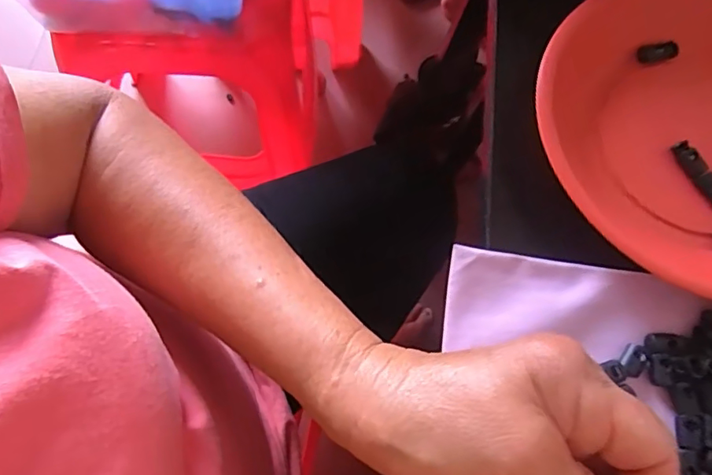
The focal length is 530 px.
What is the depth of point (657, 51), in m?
0.32
